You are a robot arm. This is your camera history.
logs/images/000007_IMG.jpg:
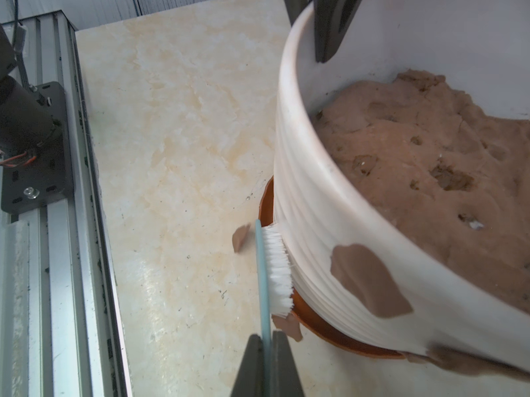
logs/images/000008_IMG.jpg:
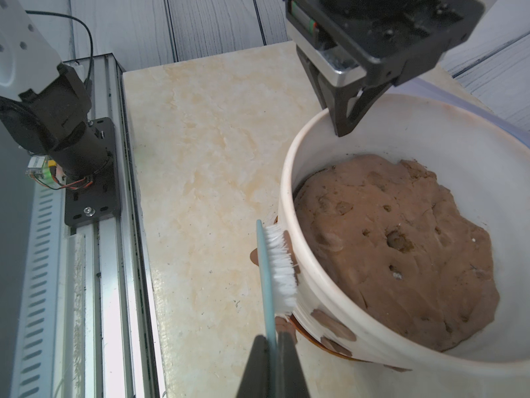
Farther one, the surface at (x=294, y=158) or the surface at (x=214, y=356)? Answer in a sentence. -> The more distant is the surface at (x=214, y=356).
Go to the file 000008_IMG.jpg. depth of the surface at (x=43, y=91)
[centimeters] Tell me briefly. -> Somewhere near 25.3 cm.
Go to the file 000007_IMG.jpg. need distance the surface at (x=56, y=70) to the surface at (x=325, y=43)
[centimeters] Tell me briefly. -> About 46.4 cm apart.
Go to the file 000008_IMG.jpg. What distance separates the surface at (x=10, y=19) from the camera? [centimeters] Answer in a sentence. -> Its depth is about 21.2 cm.
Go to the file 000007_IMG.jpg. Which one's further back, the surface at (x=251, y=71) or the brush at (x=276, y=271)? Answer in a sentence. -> That's the surface at (x=251, y=71).
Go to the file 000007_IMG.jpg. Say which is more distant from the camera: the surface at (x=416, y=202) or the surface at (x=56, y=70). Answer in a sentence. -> The surface at (x=56, y=70) sits farther back.
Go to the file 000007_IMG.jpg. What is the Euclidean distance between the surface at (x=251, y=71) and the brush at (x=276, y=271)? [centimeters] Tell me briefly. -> About 33.9 cm apart.
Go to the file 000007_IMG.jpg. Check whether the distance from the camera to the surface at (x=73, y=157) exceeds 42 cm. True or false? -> false
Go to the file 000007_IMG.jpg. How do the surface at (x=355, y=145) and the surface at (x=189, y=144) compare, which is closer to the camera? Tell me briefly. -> The surface at (x=355, y=145), it seems.
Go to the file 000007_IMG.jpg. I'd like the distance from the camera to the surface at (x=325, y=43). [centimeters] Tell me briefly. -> 11.4 cm.
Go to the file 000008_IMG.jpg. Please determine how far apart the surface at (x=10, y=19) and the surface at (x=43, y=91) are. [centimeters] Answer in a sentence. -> It's about 5.9 cm.
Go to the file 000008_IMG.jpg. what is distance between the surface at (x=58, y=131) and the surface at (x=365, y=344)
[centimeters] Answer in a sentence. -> I'd say 37.2 cm.
